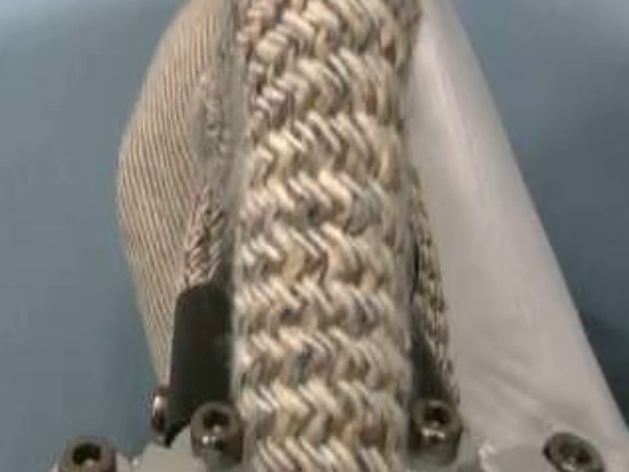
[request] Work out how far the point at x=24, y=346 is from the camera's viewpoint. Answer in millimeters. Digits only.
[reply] 584
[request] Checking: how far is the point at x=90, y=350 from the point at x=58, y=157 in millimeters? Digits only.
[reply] 154
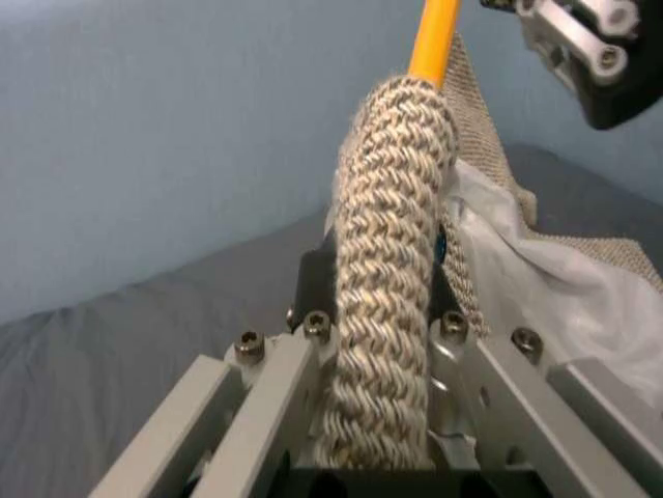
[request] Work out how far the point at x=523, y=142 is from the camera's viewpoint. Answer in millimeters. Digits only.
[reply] 707
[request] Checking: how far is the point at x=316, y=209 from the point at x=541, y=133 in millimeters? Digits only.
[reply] 476
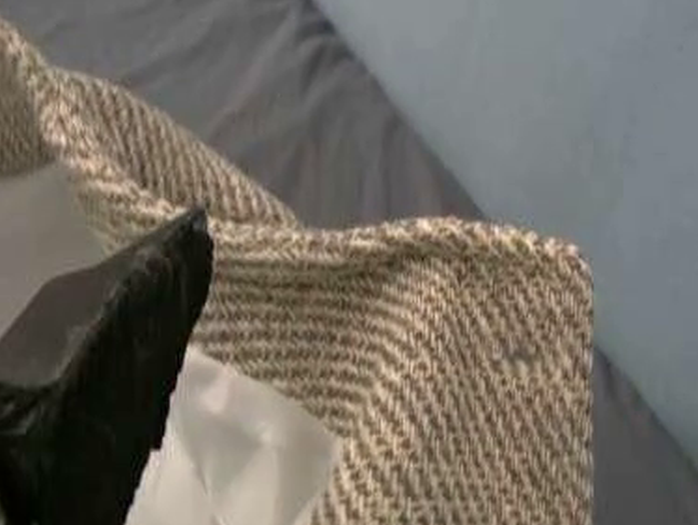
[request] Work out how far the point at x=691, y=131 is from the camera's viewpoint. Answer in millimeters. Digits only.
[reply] 353
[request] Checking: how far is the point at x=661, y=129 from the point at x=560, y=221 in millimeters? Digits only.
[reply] 117
